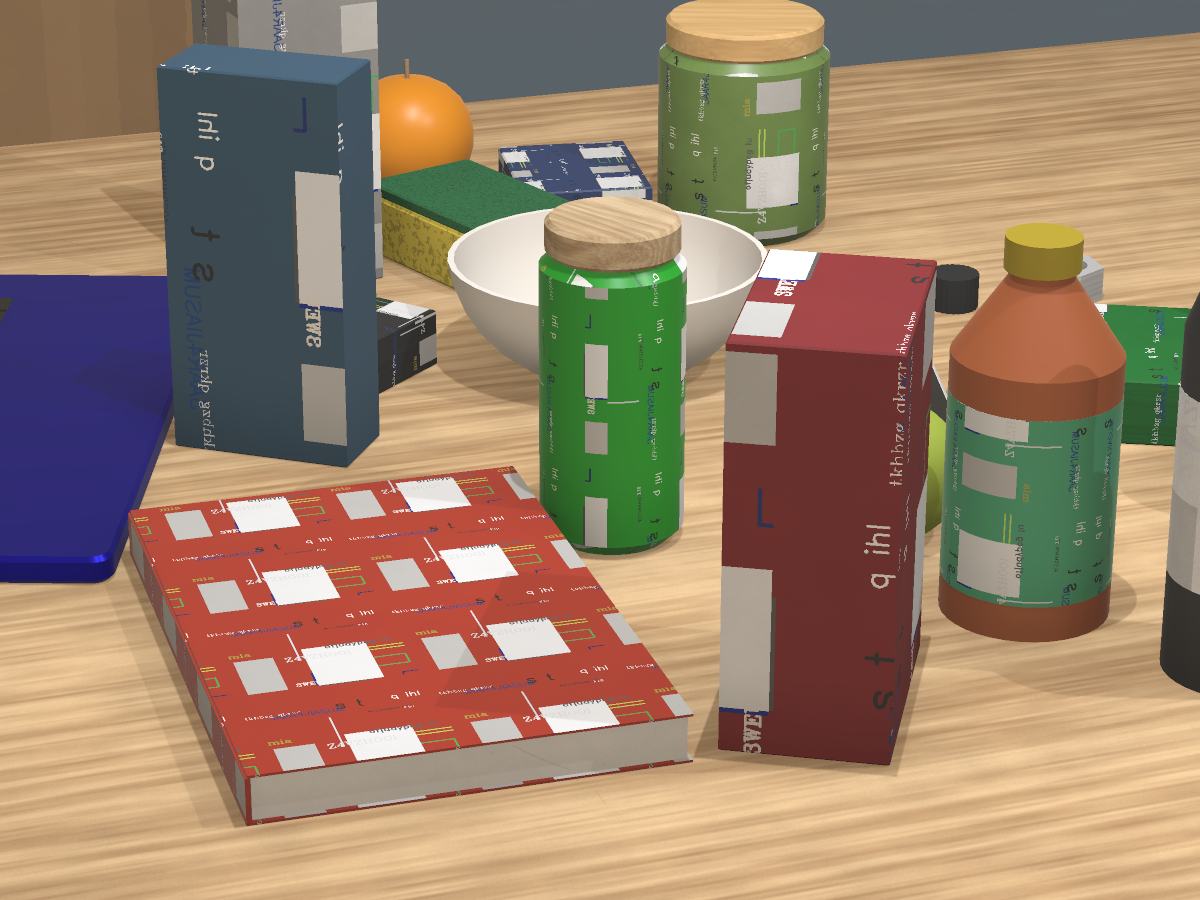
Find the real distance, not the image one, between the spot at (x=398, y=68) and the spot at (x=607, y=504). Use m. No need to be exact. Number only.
3.8
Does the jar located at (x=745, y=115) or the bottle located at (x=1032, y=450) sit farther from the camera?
jar
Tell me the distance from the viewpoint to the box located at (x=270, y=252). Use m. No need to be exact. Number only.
1.4
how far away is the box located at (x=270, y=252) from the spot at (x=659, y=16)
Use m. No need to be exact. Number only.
4.1
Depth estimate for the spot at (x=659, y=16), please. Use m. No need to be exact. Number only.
5.4
